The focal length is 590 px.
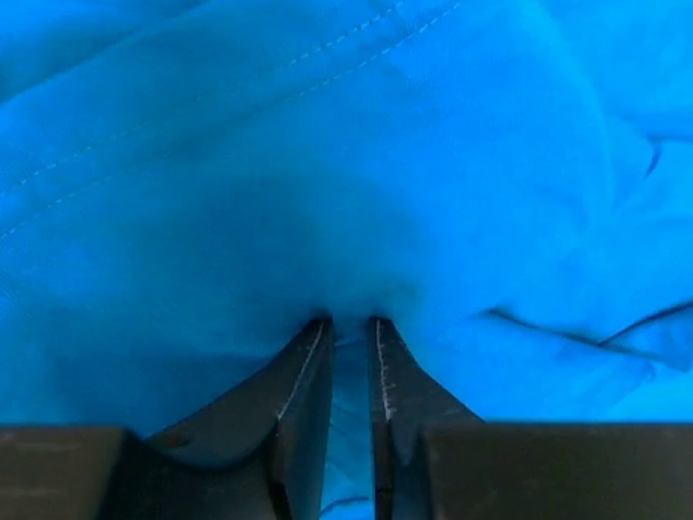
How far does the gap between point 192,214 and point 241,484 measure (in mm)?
84

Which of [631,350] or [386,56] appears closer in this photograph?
[386,56]

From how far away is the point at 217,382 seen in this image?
0.490ft

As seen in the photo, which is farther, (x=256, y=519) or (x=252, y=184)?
(x=252, y=184)

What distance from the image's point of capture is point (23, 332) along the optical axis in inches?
5.30

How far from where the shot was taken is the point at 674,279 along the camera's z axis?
0.524ft

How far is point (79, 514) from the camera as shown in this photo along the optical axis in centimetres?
3.3

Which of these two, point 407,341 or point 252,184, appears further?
point 407,341

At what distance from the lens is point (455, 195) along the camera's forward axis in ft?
0.444

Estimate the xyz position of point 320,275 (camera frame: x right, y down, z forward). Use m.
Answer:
(-0.006, 0.004, 0.140)

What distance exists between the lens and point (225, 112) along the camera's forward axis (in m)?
0.120

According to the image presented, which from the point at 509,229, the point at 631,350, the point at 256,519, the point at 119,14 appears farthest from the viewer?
the point at 631,350

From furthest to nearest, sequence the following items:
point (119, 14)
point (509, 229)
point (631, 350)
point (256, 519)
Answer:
point (631, 350), point (509, 229), point (119, 14), point (256, 519)

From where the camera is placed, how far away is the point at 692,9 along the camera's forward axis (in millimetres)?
127

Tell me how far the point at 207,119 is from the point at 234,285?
3.8 centimetres

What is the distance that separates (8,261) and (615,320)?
0.500 feet

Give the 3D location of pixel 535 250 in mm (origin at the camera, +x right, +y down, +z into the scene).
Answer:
(47, -2, 144)

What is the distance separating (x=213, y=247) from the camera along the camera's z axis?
5.25 inches

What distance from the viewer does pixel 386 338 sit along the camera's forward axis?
125 mm

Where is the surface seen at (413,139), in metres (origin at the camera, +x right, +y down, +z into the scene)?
(0.015, -0.026, 0.129)

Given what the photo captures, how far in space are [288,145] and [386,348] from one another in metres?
0.047

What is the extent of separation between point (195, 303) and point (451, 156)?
6.7cm

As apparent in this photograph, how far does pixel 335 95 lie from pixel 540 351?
8.9 centimetres
